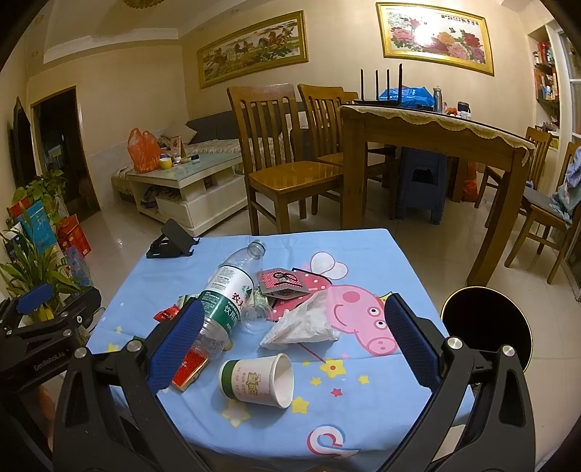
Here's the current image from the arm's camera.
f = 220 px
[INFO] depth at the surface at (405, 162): 1.292 metres
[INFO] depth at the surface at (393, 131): 0.725 metres
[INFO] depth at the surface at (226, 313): 0.253 metres
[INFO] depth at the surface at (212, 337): 0.235 metres
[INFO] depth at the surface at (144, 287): 0.395 metres
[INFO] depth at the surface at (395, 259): 0.422 metres
